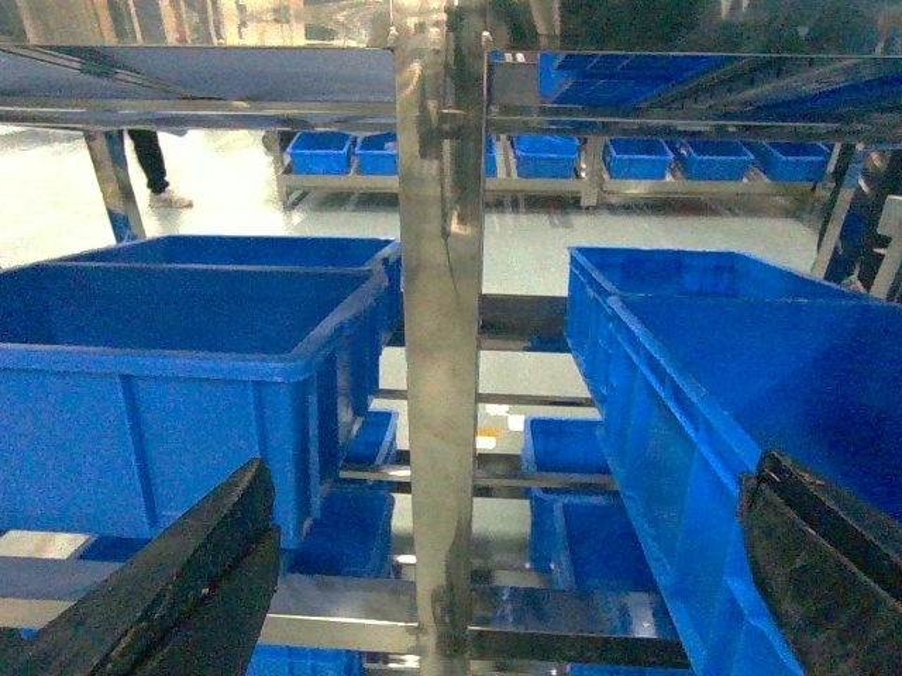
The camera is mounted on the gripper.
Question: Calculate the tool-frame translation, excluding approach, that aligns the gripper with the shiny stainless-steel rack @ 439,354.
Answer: 0.021 metres to the left, then 0.083 metres down

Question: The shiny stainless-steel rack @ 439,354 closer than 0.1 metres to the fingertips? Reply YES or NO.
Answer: NO

